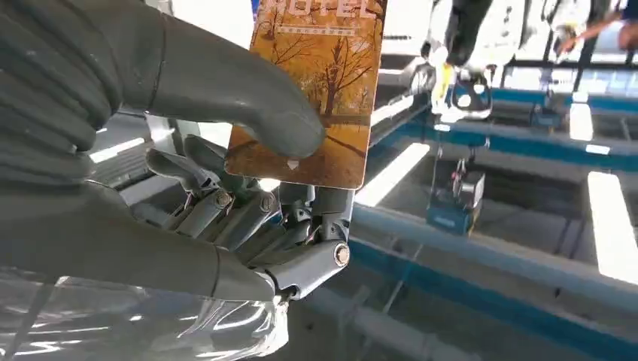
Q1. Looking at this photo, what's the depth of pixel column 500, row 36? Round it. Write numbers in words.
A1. one hundred fifty-nine centimetres

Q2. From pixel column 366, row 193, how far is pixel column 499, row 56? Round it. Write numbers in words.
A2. one hundred fifty-five centimetres

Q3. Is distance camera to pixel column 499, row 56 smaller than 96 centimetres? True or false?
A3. false

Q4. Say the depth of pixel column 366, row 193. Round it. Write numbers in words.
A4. two hundred ninety-two centimetres

